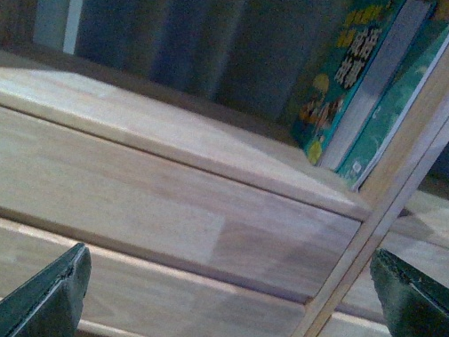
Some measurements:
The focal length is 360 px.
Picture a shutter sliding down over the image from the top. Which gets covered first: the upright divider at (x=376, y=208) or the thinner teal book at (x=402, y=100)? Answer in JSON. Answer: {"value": "the thinner teal book"}
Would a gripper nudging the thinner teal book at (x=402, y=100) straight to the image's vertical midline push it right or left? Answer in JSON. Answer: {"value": "left"}
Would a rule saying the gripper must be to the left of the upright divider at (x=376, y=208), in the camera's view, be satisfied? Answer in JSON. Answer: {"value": "yes"}
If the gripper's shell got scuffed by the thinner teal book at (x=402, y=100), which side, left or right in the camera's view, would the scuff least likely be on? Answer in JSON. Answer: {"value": "left"}
